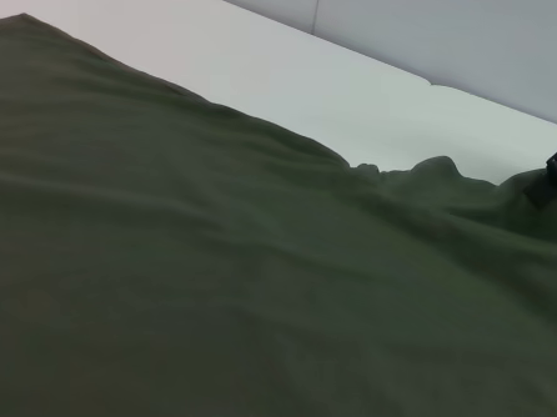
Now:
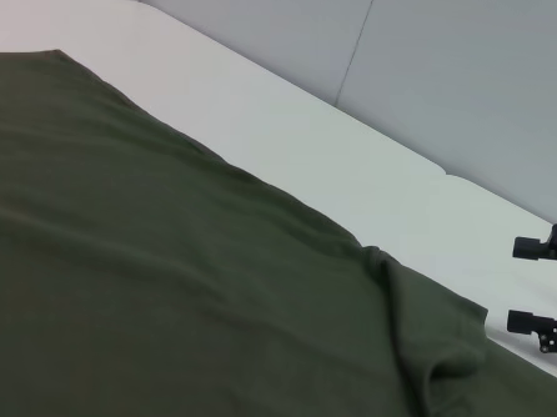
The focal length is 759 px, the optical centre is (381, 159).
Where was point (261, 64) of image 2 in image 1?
[232, 2]
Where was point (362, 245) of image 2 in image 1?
[350, 165]
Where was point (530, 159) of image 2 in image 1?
[511, 57]
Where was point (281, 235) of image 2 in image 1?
[270, 162]
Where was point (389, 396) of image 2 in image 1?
[389, 294]
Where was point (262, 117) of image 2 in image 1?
[239, 54]
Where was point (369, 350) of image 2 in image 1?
[366, 255]
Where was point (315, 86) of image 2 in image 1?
[289, 17]
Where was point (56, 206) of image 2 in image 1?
[43, 162]
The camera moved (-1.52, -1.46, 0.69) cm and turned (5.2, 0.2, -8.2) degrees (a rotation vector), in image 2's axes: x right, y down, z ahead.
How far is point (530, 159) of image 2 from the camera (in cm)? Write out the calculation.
Match in image 1: (511, 57)
Lens distortion: small
Without the rotation = (511, 57) rotated by (-5.2, -0.2, 8.2) degrees = (516, 145)
Disparity in x = 516 - 530 = -14 px
Pixels from centre = 516 - 381 = 135 px
Depth = (focal length · move right - pixels from centre · move ahead) / disparity = (759 · (-1.52) - 135 · 0.69) / (-14) = (-1153.68 - 93.15) / (-14) = -1246.83 / (-14) = 89.1 cm
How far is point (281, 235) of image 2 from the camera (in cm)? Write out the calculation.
Match in image 1: (270, 162)
Lens distortion: small
Without the rotation = (270, 162) rotated by (-5.2, -0.2, 8.2) degrees = (263, 215)
Disparity in y = 215 - 235 = -20 px
Pixels from centre = 215 - 159 = 56 px
Depth = (focal length · move down - pixels from centre · move ahead) / disparity = (759 · (-1.46) - 56 · 0.69) / (-20) = (-1108.14 - 38.64) / (-20) = -1146.78 / (-20) = 57.3 cm
